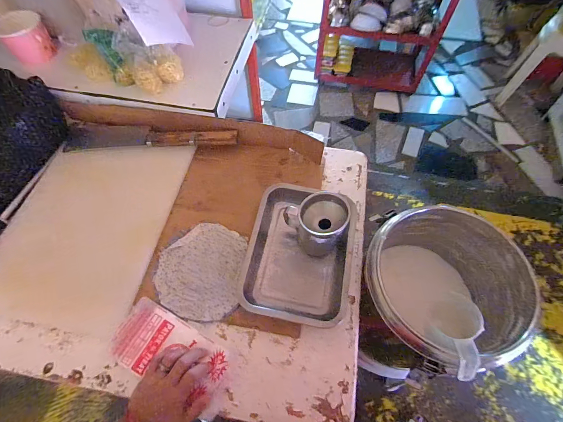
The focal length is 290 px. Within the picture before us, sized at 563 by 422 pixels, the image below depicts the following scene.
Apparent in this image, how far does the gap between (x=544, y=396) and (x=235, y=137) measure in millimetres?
1432

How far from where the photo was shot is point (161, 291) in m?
0.525

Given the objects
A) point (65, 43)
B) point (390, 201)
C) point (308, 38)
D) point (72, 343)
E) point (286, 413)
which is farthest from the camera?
point (308, 38)

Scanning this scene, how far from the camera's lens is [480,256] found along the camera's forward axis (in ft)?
1.930

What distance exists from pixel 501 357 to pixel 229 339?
468mm

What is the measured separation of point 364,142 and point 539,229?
94.1 cm

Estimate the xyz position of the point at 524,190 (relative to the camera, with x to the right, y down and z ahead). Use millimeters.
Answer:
(1407, -118, 1683)

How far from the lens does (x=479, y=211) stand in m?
1.416

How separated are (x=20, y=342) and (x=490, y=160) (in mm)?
2047

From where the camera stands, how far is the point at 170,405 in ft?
1.400

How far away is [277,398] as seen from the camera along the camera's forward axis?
0.460 meters

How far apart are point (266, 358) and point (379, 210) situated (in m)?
1.194

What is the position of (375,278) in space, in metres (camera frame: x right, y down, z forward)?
(0.162, 0.117, 0.504)

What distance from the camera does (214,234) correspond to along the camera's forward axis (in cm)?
58.0

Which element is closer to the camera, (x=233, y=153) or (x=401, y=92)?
(x=233, y=153)

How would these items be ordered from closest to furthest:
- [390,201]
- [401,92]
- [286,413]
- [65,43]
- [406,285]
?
[286,413] < [65,43] < [406,285] < [390,201] < [401,92]

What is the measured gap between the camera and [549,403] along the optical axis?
3.484 ft

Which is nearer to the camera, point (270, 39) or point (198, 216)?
point (198, 216)

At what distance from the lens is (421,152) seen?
1.611m

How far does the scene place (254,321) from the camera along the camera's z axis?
513mm

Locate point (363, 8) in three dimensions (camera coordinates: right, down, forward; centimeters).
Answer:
(46.4, -115.0, 164.8)

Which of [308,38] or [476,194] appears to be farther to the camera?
[308,38]

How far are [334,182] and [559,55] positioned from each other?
1.860 m
